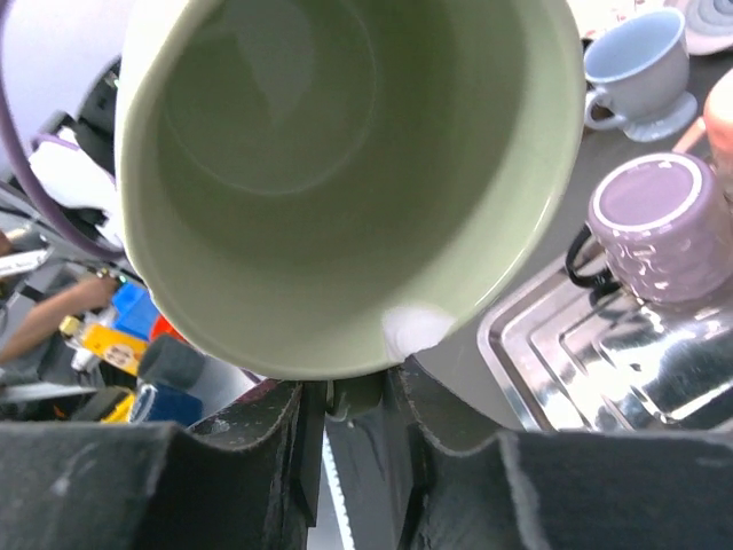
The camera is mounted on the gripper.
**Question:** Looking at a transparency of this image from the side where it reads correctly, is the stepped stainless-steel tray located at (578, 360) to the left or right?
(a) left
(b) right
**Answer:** (b)

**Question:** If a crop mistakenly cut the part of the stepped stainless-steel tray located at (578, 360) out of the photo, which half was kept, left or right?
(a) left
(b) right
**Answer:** (a)

